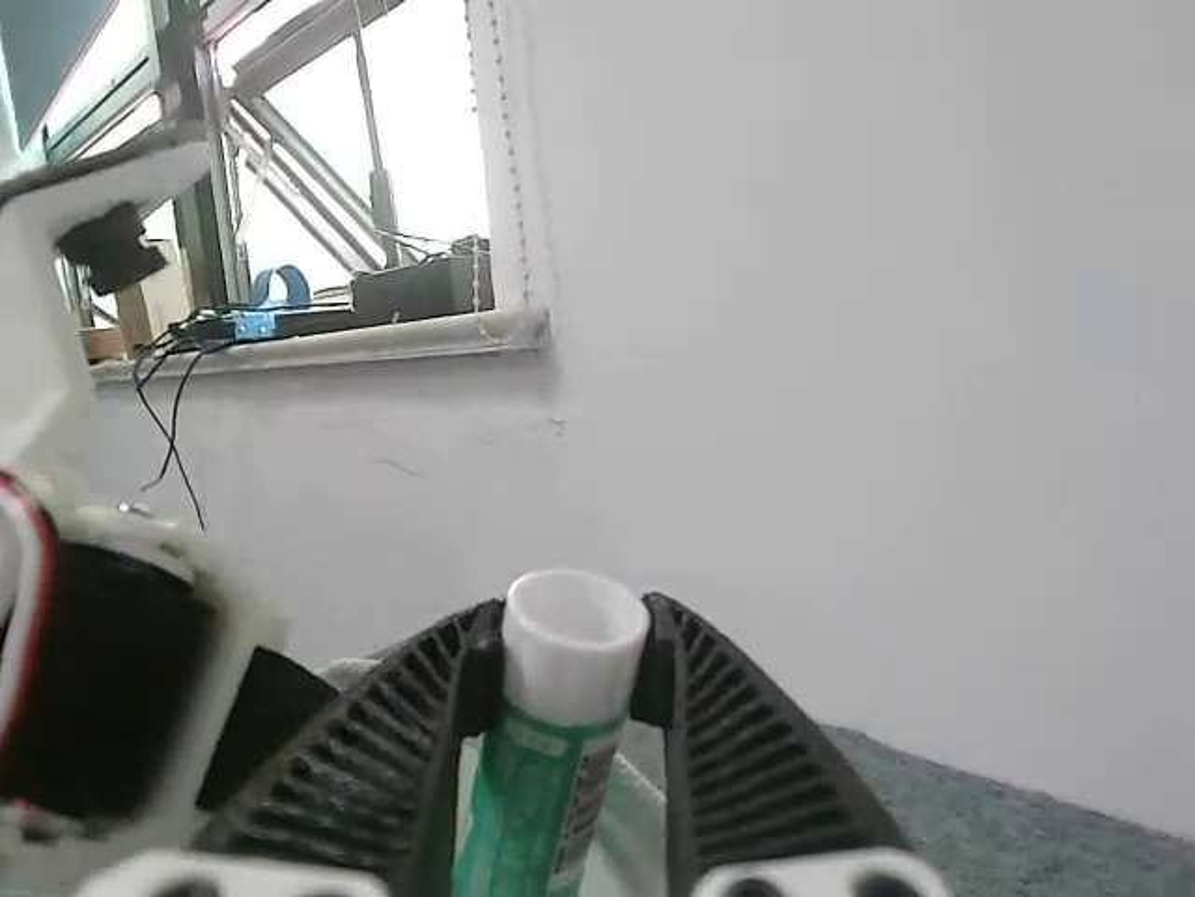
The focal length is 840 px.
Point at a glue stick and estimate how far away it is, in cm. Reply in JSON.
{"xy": [544, 750], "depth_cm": 12.0}
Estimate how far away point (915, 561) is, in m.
0.487
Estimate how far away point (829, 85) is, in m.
0.466
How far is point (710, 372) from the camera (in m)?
0.567
